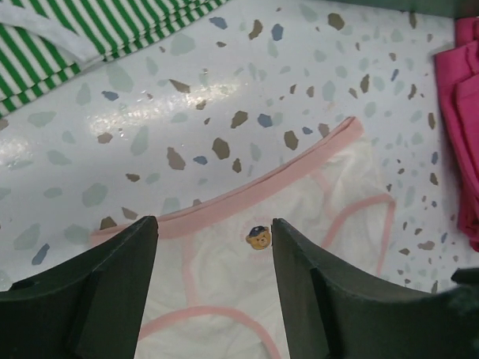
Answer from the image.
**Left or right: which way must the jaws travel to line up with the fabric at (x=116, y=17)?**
left

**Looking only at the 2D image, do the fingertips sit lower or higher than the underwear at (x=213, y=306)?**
higher

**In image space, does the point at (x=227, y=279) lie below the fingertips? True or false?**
true

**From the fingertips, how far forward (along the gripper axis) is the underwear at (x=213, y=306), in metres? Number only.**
0.011

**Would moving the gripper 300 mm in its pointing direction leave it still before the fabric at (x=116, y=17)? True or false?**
false

